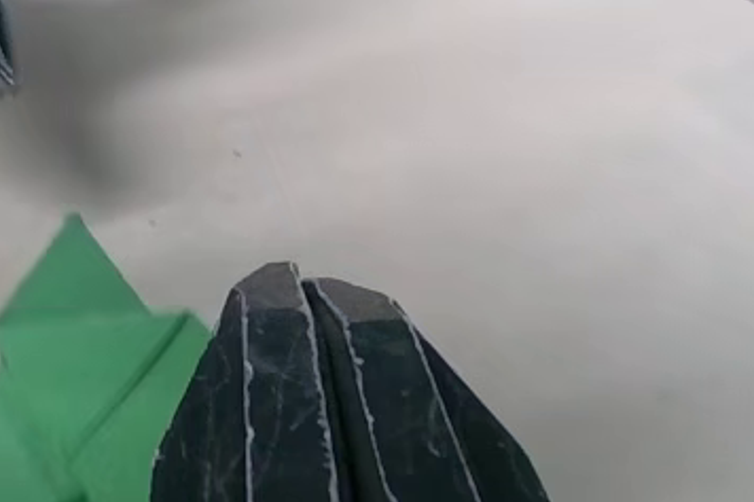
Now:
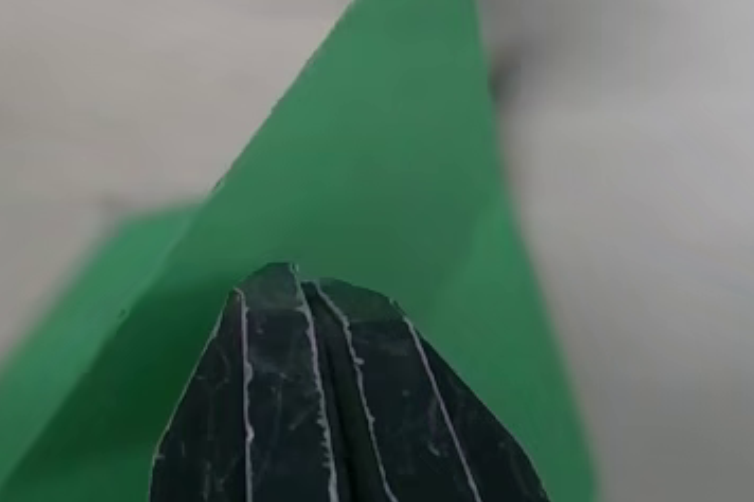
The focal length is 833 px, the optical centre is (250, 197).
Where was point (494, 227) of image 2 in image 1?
hidden
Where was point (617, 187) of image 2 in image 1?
hidden
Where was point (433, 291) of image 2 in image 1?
hidden
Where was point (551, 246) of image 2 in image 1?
hidden
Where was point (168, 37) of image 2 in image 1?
out of view
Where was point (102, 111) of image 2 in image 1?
out of view
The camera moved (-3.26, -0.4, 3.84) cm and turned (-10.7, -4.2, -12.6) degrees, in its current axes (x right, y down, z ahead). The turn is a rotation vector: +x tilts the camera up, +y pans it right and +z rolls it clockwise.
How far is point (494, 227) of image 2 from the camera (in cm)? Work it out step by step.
Match in image 1: hidden, so can't triangulate
Depth by eye ~ 13.0 cm
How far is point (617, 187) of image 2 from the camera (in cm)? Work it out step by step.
Match in image 1: hidden, so can't triangulate
Depth by eye ~ 13.9 cm
